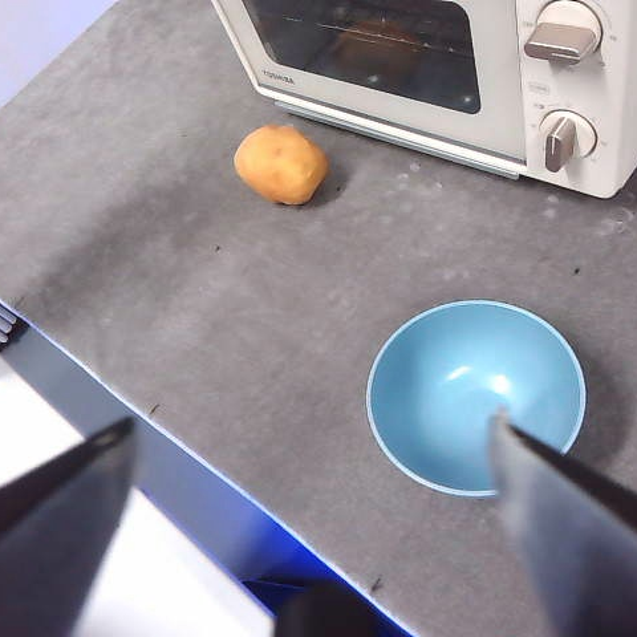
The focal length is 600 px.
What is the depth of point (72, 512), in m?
0.101
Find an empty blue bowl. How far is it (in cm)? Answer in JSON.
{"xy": [477, 393], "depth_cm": 39.7}
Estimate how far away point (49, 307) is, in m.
0.571
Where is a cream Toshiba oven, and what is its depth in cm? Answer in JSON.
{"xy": [437, 60], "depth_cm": 41.0}
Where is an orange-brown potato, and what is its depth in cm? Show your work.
Location: (280, 162)
Edge pixels: (243, 139), (318, 189)
Size in pixels = √((318 - 243)² + (189 - 139)²) = 90 px
True size ≈ 8.1 cm
Distance = focal length × true size / size in pixels = 600 × 8.1 / 90 = 54.0 cm
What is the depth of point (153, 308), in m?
0.530
